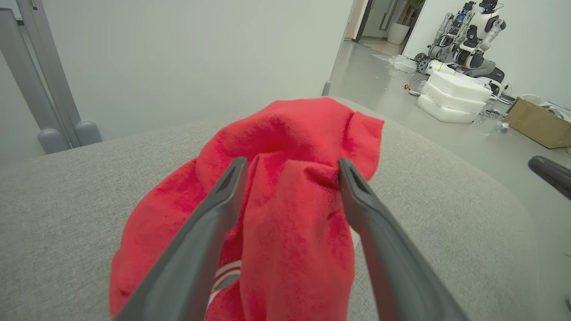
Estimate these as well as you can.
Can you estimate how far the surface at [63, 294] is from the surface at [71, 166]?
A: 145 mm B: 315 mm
A
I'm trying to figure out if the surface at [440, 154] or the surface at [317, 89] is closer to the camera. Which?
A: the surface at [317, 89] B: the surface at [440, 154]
B
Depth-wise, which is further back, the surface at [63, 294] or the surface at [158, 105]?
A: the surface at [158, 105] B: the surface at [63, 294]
A
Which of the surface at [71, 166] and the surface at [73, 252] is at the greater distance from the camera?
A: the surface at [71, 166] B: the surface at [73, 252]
A
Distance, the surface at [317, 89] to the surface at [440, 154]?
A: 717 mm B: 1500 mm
A
